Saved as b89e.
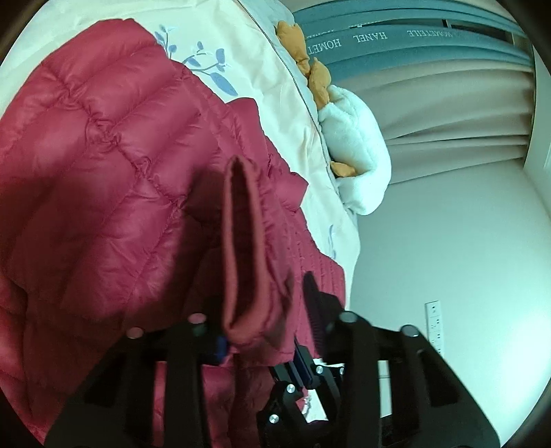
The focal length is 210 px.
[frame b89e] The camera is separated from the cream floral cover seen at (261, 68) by 327 mm.
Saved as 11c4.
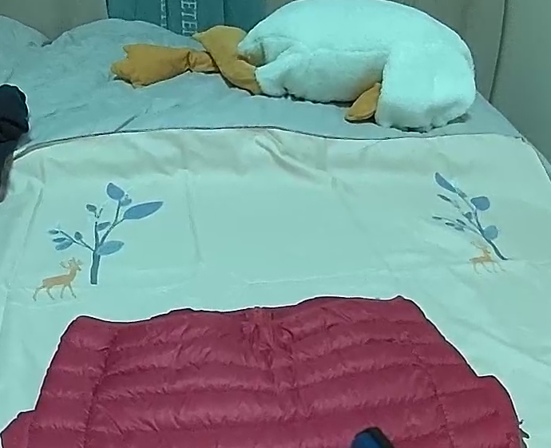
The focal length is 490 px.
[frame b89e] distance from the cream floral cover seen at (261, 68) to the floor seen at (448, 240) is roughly 1345 mm
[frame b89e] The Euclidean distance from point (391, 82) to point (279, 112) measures 948 mm.
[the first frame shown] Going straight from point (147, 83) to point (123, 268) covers 110 mm.
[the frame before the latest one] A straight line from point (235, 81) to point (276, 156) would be 160 mm long.
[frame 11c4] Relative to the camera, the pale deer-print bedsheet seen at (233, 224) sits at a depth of 716 mm.
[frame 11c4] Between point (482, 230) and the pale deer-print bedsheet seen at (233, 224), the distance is 417 mm.
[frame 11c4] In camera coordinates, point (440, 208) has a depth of 820 mm.
